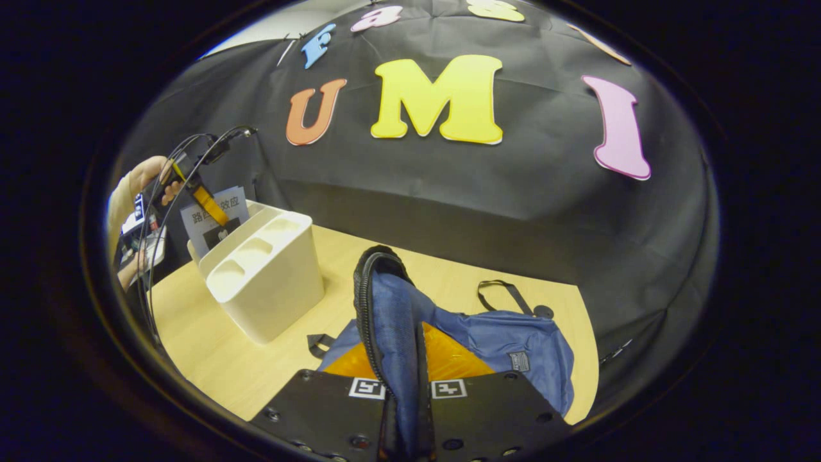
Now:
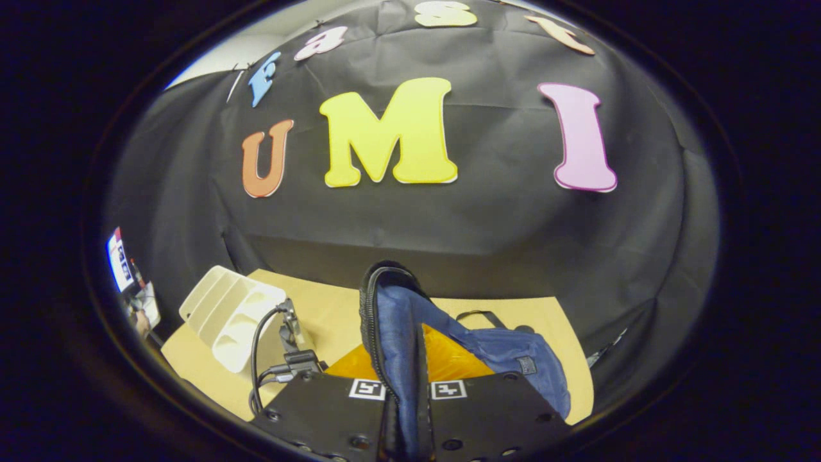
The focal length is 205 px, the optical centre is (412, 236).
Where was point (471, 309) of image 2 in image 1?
[494, 279]
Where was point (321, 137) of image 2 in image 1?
[373, 94]
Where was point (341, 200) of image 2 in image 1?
[384, 150]
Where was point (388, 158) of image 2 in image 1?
[436, 116]
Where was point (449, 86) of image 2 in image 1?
[501, 64]
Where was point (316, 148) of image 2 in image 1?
[366, 104]
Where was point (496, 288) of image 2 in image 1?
[522, 261]
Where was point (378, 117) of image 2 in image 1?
[432, 81]
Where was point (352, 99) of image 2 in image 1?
[408, 64]
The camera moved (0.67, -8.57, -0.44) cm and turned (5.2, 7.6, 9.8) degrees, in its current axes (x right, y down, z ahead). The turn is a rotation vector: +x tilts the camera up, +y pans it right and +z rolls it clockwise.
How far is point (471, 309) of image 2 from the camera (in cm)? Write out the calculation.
In image 1: (494, 279)
Lens distortion: too large to triangulate
Depth by eye ≈ 51.1 cm
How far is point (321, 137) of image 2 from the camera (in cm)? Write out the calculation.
In image 1: (373, 94)
Lens distortion: too large to triangulate
Depth by eye ≈ 47.4 cm
